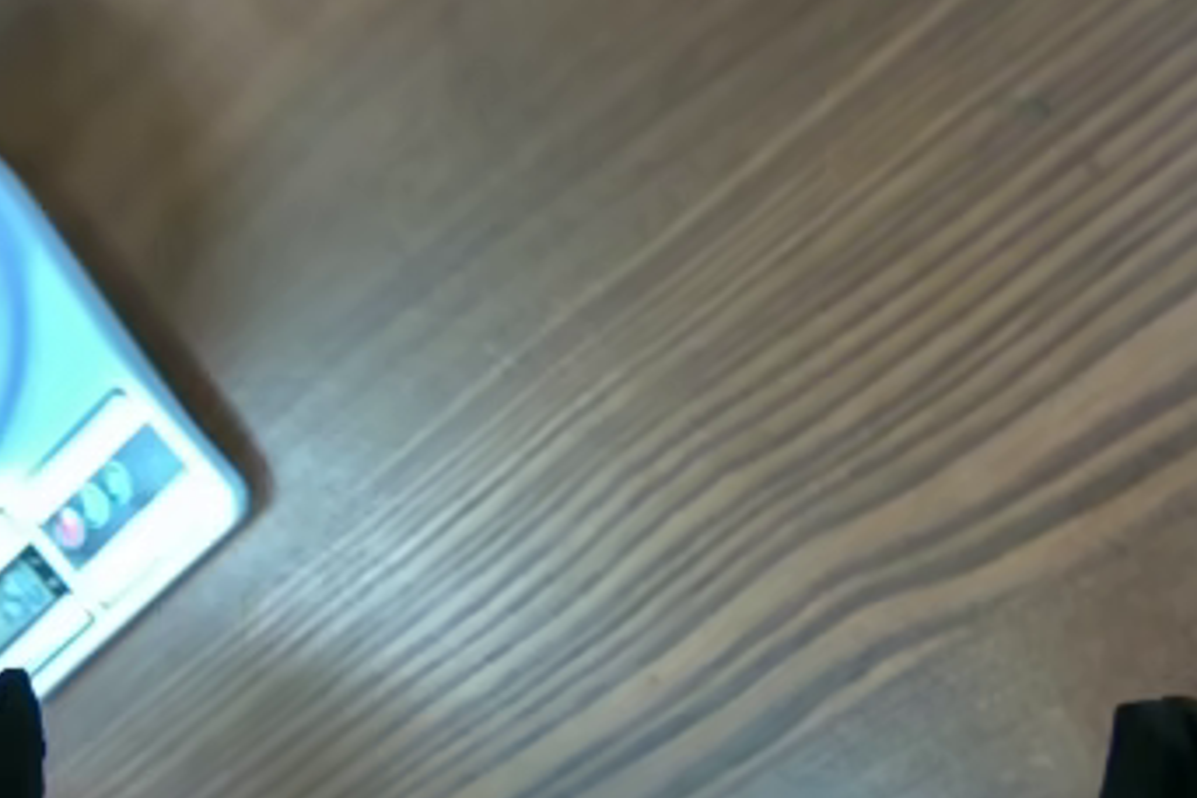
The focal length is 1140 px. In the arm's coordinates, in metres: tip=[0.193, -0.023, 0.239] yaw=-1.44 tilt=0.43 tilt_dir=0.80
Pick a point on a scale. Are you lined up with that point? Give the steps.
Scale: at (85, 498)
Going straight down, the gripper lands at: (833, 377)
Error right in the picture ~ -0.259 m
Error up in the picture ~ -0.053 m
Picture right, in the arm's axes = (cos(yaw), sin(yaw)) = (cos(-1.44), sin(-1.44)) = (0.130, -0.991)
Picture up, in the arm's axes = (-sin(yaw), cos(yaw)) = (0.991, 0.130)
Move = error right * picture right + error up * picture up = -0.259 * (0.130, -0.991) + (-0.053) * (0.991, 0.130) = (-0.086, 0.250) m
Target = tip + move = (0.193, -0.023) + (-0.086, 0.250) = (0.107, 0.227) m
Distance to move = sqrt((-0.086)**2 + 0.250**2) = 0.264 m
Lined up (within 0.02 m)? 0.264 >= 0.02, so no
